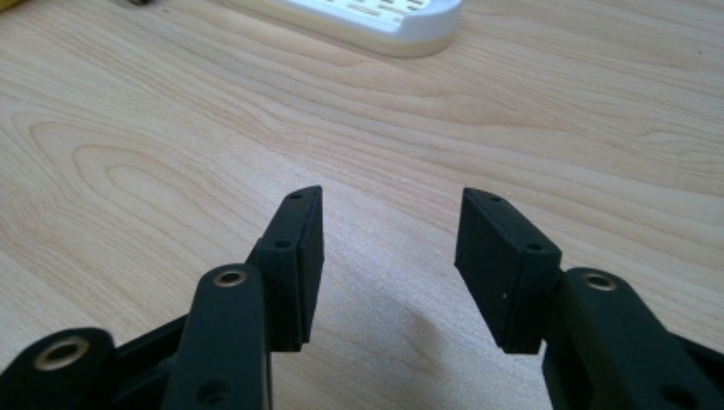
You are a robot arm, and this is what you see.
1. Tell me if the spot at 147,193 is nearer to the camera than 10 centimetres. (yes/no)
no
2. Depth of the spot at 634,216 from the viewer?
15.0 centimetres from the camera.
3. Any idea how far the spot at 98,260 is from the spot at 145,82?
Looks like 10.4 centimetres.
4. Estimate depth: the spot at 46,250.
Looks like 13.3 centimetres.
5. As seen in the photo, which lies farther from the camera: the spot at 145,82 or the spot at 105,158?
The spot at 145,82, I'd say.
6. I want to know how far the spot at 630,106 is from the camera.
Around 19.2 centimetres.
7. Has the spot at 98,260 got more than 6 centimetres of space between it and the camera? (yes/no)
yes
